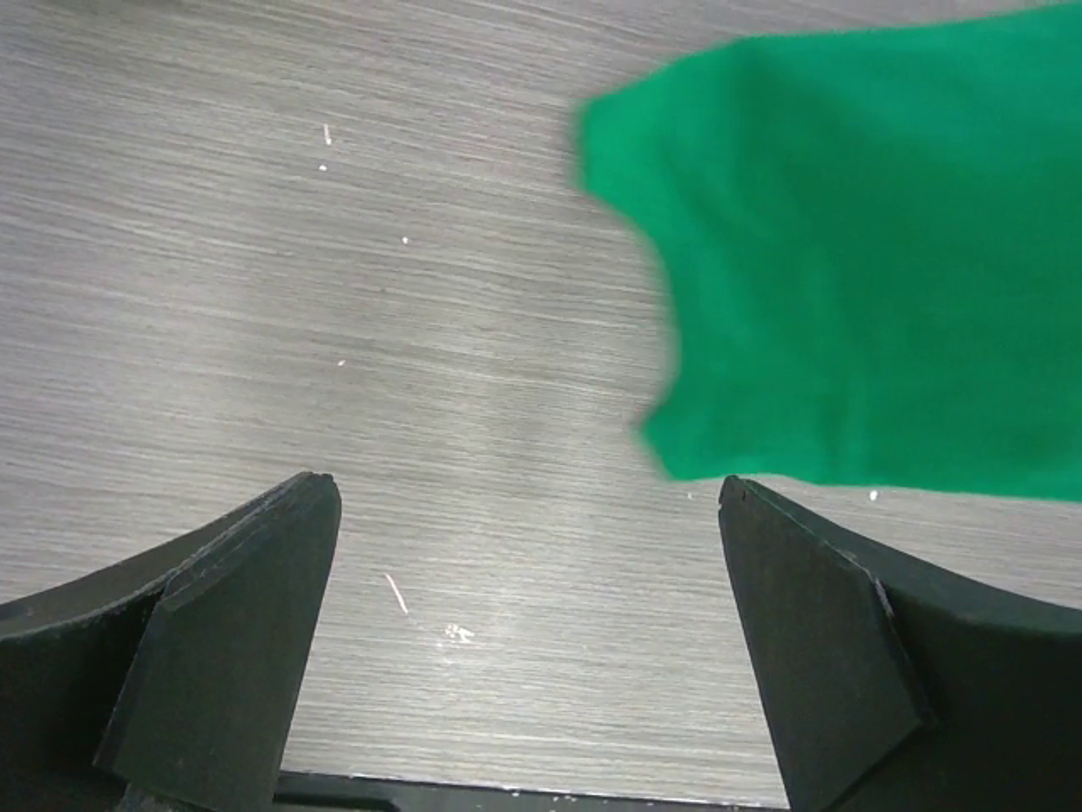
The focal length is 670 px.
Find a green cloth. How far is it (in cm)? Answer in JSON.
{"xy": [854, 202], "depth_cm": 37.8}
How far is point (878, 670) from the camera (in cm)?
8.1
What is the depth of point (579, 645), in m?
0.37
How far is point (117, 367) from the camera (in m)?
0.33
